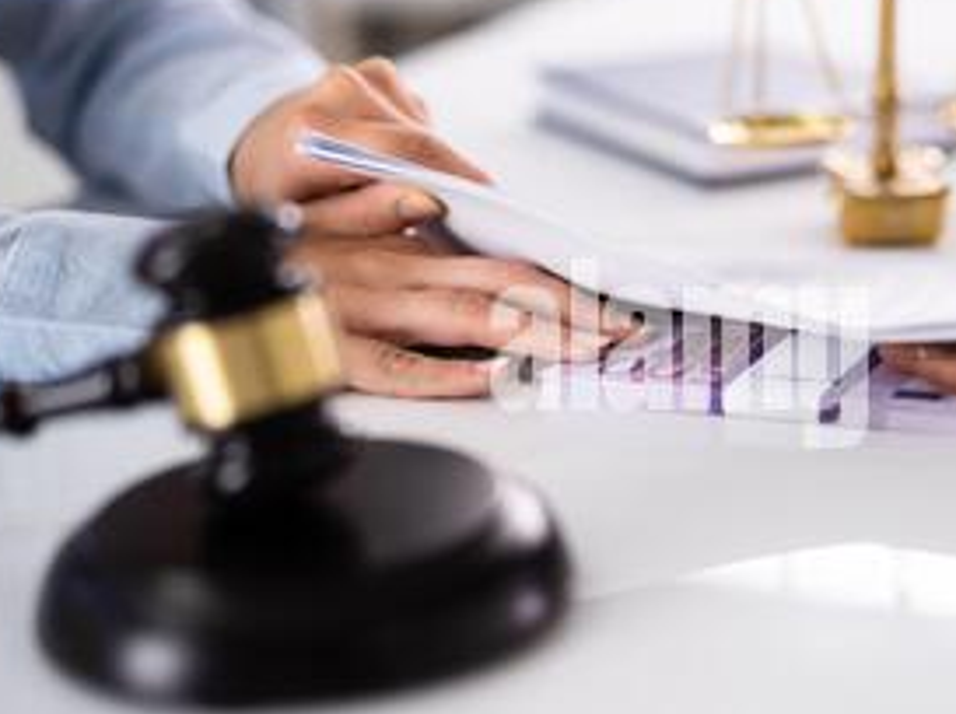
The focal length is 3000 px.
Query: The black sound block is how far from the camera? [millimetres]
Result: Approximately 698 millimetres.
Query: Figure out whether the spot at x=99, y=288 or the gavel head is nearer the camera.
Result: The gavel head.
Query: Under 1100 millimetres from the camera, the spot at x=271, y=600? Yes or no?
Result: Yes.
Query: Guess how far the spot at x=852, y=383 is from the lens. [millimetres]
Result: Approximately 874 millimetres.
